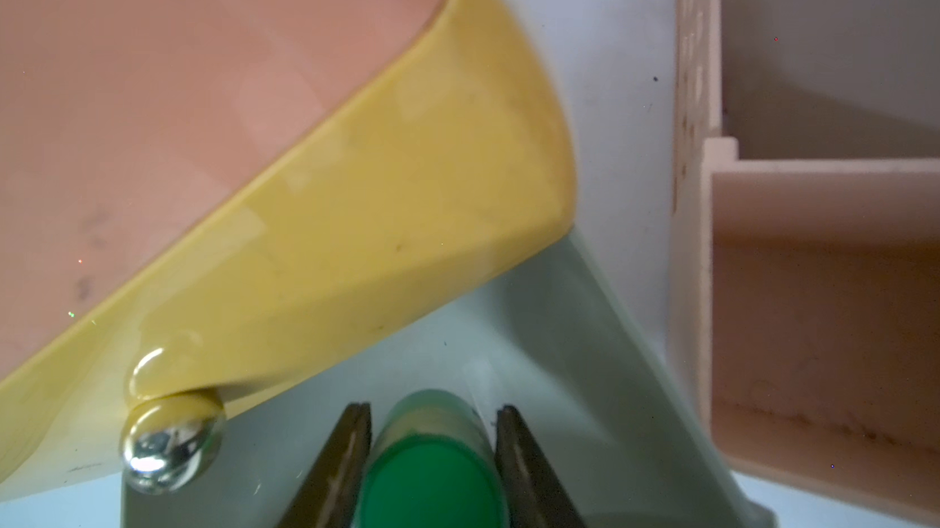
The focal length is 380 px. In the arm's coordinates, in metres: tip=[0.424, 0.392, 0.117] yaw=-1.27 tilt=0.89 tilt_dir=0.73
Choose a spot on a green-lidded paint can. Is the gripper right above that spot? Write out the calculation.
Green-lidded paint can: at (432, 488)
Going straight down, the gripper lands at: (425, 425)
Gap right in the image ≈ 0.012 m
Gap up in the image ≈ -0.006 m
Image right, in the arm's axes = (cos(yaw), sin(yaw)) = (cos(-1.27), sin(-1.27)) = (0.296, -0.955)
Image up, in the arm's axes = (-sin(yaw), cos(yaw)) = (0.955, 0.296)
Move = gap right · image right + gap up · image up = 0.012 · (0.296, -0.955) + (-0.006) · (0.955, 0.296) = (-0.002, -0.013) m
New position = tip + move = (0.424, 0.392) + (-0.002, -0.013) = (0.422, 0.379) m
Distance to move = √((-0.002)² + (-0.013)²) = 0.013 m
Lined up (within 0.02 m)? 0.013 < 0.02, so yes
